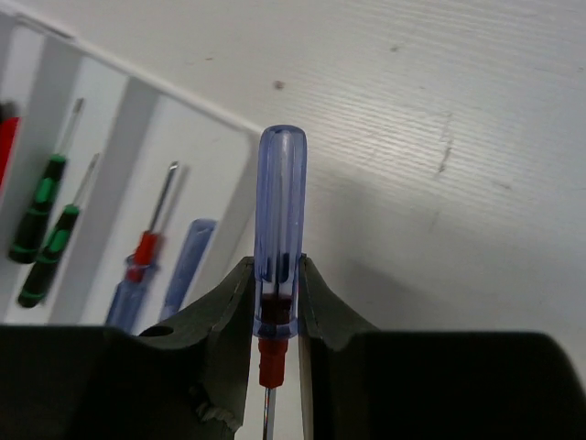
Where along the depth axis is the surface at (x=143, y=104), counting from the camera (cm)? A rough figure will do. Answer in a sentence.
The surface at (x=143, y=104) appears at a camera distance of 25 cm.
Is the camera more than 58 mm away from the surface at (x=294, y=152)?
Yep
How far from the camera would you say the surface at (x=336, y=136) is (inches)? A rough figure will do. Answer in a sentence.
The range from the camera to the surface at (x=336, y=136) is 9 in.
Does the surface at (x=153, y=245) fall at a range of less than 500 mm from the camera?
Yep
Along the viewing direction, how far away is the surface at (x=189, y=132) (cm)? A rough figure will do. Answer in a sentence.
Along the camera's viewing axis, the surface at (x=189, y=132) is 25 cm out.
